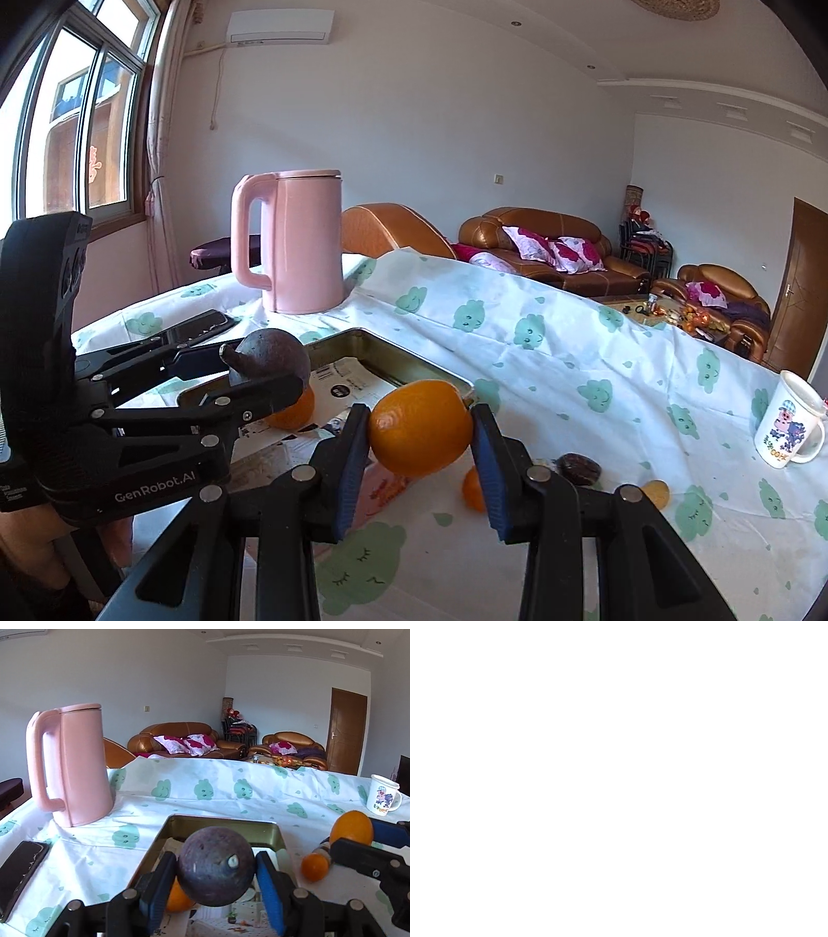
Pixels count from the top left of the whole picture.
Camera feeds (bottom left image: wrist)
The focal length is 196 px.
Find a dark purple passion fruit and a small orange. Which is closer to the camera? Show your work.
Dark purple passion fruit: pixel (216, 866), depth ≈ 9.8 cm
Small orange: pixel (315, 866), depth ≈ 20.6 cm
Depths: 9.8 < 20.6
Closer: dark purple passion fruit
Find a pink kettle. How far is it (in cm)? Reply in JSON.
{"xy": [71, 766], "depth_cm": 25.9}
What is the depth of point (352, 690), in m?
2.96
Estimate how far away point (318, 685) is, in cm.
330.7
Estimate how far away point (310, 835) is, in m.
0.31
